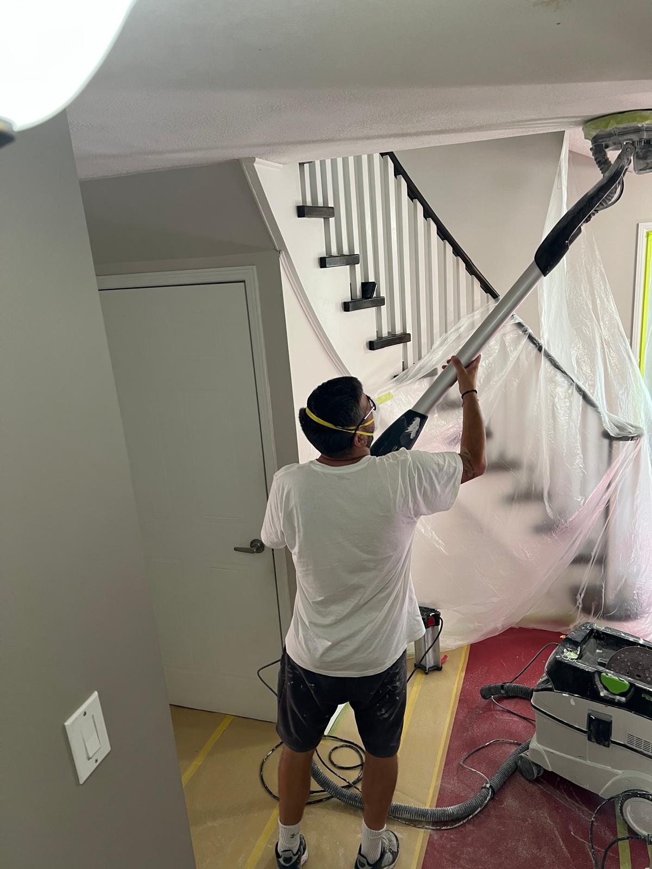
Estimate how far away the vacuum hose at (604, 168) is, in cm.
158.5
